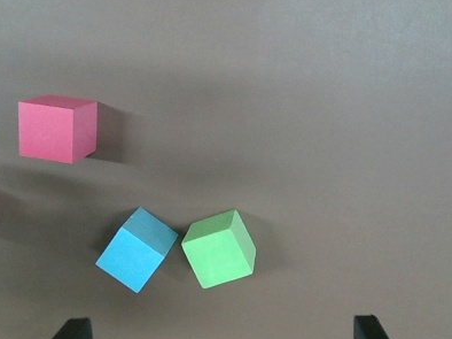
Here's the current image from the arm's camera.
I'm curious, is the green cube seen at column 219, row 247 wider than 0.14 metres? -> No
To end up at the light blue cube seen at column 142, row 241, should the green cube seen at column 219, row 247 be nudged left or right? -> Left
Is the light blue cube seen at column 142, row 241 narrow enough for gripper fingers that max out at 0.09 metres? -> Yes
